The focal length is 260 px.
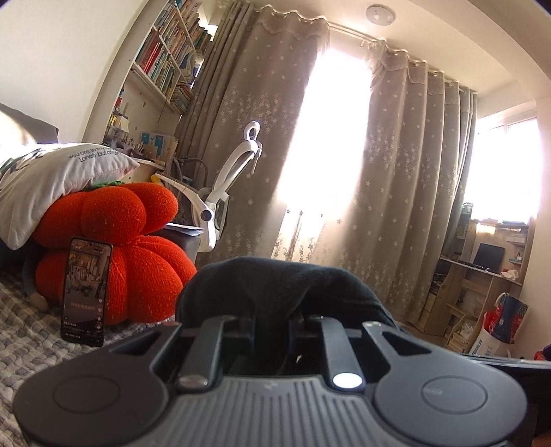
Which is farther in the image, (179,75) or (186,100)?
(186,100)

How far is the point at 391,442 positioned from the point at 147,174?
1367 millimetres

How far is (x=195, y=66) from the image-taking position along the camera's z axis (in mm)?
1829

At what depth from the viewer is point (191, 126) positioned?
77.29 inches

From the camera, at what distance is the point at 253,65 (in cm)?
189.5

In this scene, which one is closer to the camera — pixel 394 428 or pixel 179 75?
pixel 394 428

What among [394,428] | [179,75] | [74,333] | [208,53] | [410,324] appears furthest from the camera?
[410,324]

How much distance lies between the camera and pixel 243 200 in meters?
1.894

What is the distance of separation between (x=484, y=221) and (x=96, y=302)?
2737mm

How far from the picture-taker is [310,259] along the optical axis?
1922 millimetres

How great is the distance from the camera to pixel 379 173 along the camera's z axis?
1.928 m

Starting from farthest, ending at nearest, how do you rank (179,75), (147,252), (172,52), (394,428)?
(179,75) → (172,52) → (147,252) → (394,428)

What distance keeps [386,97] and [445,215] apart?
1.179 m

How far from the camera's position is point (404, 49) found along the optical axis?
6.330ft

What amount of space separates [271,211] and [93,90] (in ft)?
4.651

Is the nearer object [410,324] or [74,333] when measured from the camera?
[74,333]

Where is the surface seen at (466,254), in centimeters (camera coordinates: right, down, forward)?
(183.7, 26.5, 203.9)

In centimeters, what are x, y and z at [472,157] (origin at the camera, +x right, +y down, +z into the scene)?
(197.7, -70.6, 204.6)

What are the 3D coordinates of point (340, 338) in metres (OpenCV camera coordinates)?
(0.021, 0.037, 0.078)

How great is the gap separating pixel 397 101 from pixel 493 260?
1.603 meters

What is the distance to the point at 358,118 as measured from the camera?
193.4 cm

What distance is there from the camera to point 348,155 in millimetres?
1930

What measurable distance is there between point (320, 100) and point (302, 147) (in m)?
0.442
